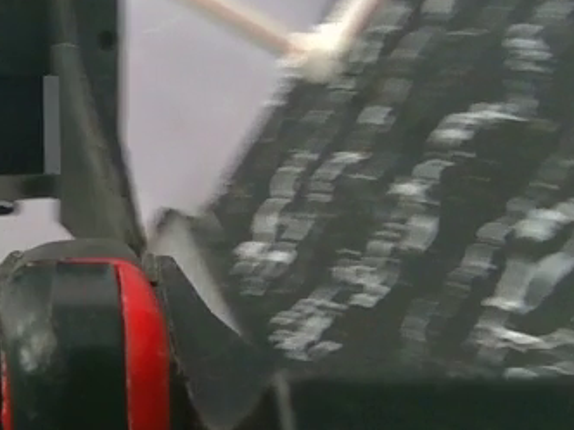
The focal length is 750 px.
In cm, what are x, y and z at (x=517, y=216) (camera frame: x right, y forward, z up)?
(12.8, 46.4, 0.0)

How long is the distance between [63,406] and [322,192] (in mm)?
550

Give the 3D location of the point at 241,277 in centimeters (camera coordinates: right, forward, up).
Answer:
(-4.3, 67.1, -5.5)

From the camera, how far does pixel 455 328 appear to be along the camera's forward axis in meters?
0.470

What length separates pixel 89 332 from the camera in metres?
0.082

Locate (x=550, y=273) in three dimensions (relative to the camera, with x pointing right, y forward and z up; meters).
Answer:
(0.135, 0.434, -0.030)

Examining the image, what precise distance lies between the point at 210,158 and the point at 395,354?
15.20 inches

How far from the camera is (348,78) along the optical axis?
65.4 cm

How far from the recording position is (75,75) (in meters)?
0.213

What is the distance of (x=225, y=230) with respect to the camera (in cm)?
72.2

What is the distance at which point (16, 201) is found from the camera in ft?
0.841

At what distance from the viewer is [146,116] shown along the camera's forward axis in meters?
0.778

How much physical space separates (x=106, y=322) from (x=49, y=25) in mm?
176

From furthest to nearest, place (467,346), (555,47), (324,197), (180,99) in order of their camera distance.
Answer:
(180,99) → (324,197) → (555,47) → (467,346)

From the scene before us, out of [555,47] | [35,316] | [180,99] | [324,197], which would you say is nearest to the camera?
[35,316]

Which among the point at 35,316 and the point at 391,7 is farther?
the point at 391,7

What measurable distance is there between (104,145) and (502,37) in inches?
15.42

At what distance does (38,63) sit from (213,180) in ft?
1.802

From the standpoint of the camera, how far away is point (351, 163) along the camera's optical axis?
60.5cm

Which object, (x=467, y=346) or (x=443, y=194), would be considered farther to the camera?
(x=443, y=194)

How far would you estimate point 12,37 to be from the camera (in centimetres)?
23.1

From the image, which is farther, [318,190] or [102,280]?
[318,190]
